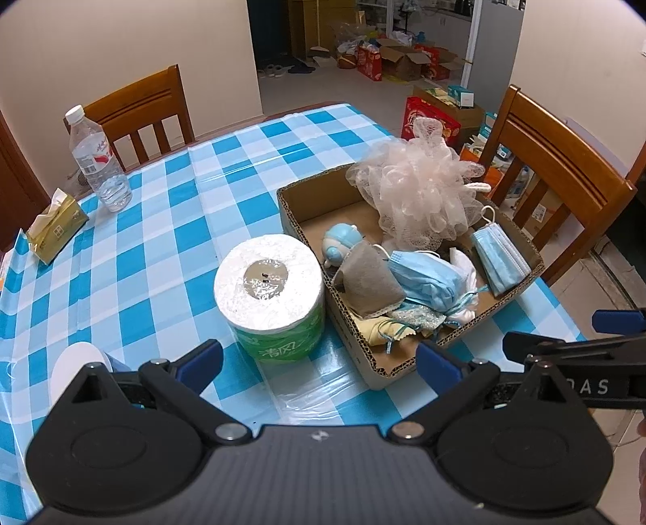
Would the shallow cardboard box at [521, 284] be left of centre in a horizontally flipped copy of this image?
A. yes
B. no
A

Taking max over x of the image's centre point and the shallow cardboard box at [521, 284], which would be picked, the object or the centre?
A. the object
B. the centre
A

